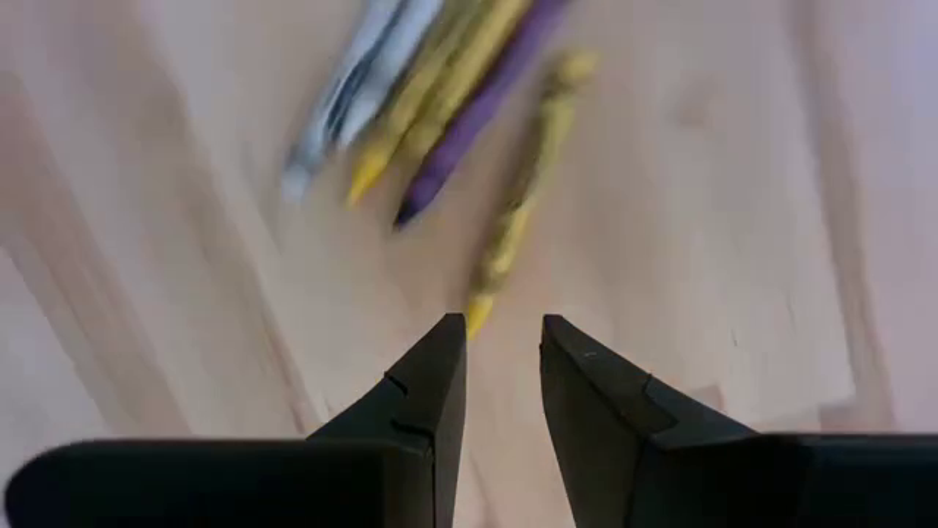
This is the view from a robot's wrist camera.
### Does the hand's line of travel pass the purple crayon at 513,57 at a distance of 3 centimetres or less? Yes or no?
no

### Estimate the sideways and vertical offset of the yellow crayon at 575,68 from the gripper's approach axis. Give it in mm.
21 millimetres to the right; 60 millimetres up

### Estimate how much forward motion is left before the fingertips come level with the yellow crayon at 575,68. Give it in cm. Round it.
around 5 centimetres

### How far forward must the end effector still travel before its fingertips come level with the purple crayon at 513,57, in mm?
around 51 millimetres

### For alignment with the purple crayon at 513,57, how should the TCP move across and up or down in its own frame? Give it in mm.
3 millimetres to the right; 62 millimetres up

